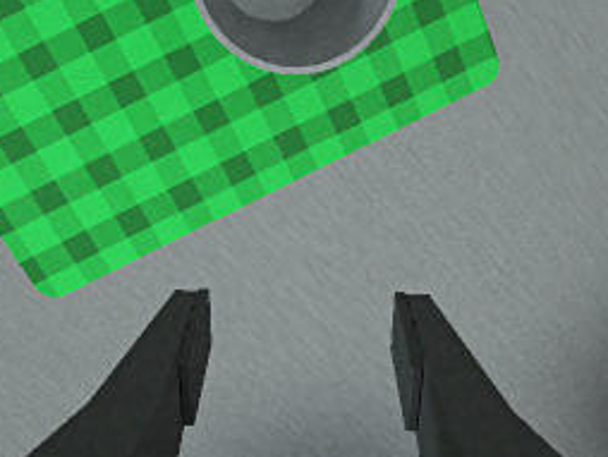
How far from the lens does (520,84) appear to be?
0.410 metres

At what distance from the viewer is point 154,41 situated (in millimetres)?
368

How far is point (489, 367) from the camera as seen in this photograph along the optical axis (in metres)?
0.471

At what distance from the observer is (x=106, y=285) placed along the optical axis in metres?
0.410

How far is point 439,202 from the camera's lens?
42.6 cm

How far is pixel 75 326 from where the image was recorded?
0.415 m

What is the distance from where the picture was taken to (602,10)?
1.321 feet

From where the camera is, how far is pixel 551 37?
40.3cm

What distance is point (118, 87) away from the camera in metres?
0.372
